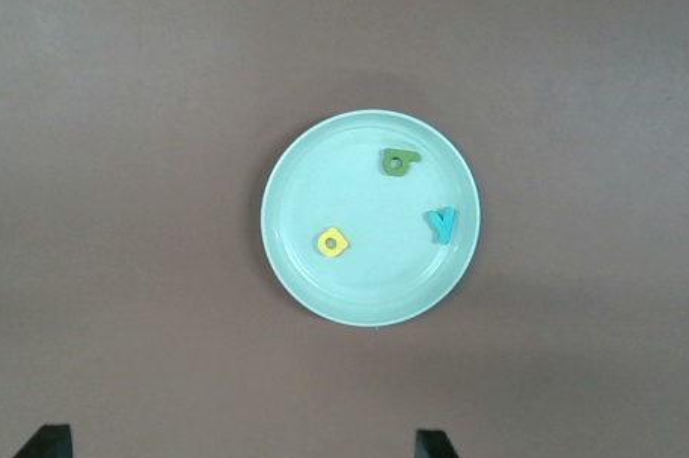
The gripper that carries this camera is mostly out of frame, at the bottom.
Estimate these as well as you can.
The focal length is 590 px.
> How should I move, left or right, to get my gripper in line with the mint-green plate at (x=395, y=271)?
right
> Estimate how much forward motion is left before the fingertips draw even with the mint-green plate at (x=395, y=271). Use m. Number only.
0.391
